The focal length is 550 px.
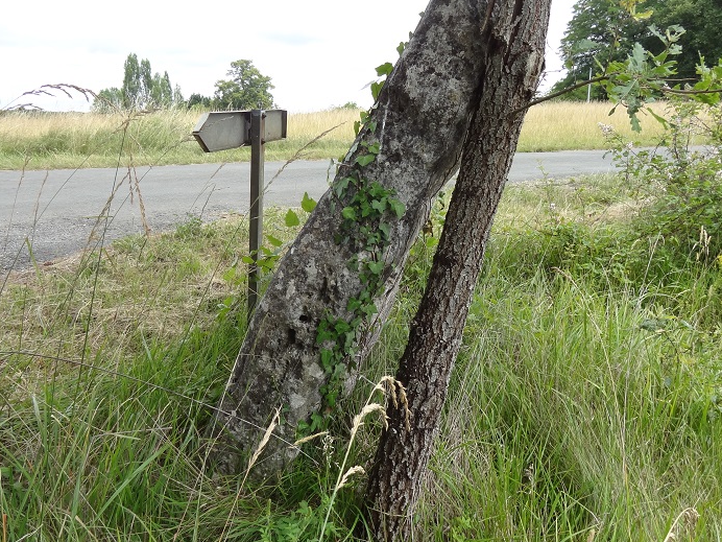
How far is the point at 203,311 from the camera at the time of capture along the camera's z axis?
2985 millimetres

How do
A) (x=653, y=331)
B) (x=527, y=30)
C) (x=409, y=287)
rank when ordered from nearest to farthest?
1. (x=527, y=30)
2. (x=653, y=331)
3. (x=409, y=287)

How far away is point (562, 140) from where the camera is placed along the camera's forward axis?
14.4 m

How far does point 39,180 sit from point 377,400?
706 cm

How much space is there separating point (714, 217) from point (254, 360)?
368cm

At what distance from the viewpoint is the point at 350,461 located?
2.09 metres

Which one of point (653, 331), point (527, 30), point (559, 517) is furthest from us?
point (653, 331)

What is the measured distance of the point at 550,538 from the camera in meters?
1.92

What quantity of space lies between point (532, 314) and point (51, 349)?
2.28m

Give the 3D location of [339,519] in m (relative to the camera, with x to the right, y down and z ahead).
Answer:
(-0.07, 0.86, 1.91)

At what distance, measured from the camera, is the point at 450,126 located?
75.0 inches

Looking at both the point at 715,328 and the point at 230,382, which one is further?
the point at 715,328

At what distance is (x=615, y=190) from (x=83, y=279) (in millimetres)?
5382

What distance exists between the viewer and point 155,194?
681 centimetres

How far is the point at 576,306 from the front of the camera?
3.08 m

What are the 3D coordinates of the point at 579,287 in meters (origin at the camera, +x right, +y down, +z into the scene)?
(1.41, 0.11, 3.54)

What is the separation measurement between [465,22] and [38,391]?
1966 millimetres

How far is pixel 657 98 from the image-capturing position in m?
1.53

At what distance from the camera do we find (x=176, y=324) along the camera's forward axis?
9.14 feet

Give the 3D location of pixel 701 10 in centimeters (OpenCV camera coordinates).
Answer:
(2341, -1787, 3741)

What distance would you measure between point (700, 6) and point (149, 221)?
44.9 meters

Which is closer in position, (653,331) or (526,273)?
(653,331)

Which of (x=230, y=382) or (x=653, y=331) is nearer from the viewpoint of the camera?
(x=230, y=382)
